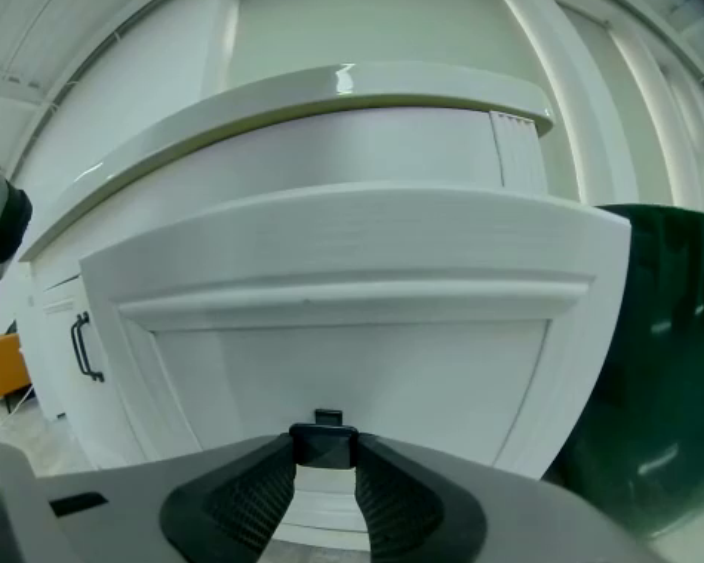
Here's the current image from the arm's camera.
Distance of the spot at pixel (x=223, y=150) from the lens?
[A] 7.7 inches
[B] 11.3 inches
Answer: [A]
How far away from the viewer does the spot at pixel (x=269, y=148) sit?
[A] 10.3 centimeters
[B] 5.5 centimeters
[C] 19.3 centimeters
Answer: [C]
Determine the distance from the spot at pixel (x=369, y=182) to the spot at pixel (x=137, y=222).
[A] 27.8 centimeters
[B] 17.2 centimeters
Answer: [A]
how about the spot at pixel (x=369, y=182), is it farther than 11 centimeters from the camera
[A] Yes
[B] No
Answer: [A]
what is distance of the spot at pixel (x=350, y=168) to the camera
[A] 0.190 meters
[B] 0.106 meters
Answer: [A]
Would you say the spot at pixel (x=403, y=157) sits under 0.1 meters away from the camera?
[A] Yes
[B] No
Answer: [B]
